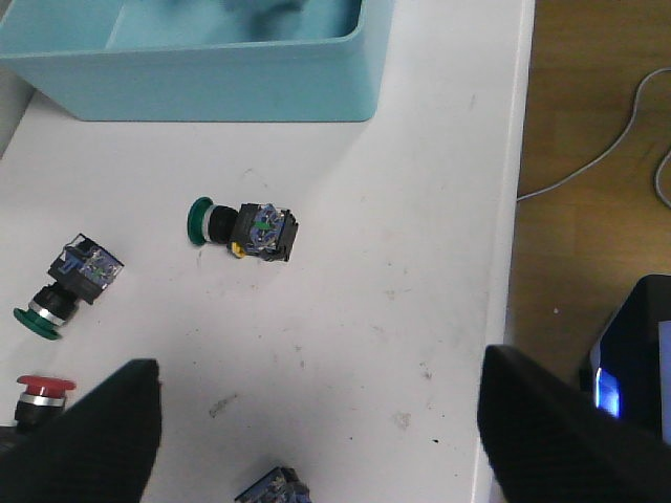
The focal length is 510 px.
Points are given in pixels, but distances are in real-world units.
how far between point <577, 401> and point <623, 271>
I'd say 1095 mm.

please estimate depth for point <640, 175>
Approximately 1102 mm.

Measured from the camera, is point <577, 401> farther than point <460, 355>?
nope

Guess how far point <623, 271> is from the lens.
1035 mm or so.

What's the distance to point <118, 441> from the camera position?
Roughly 83 mm from the viewpoint.

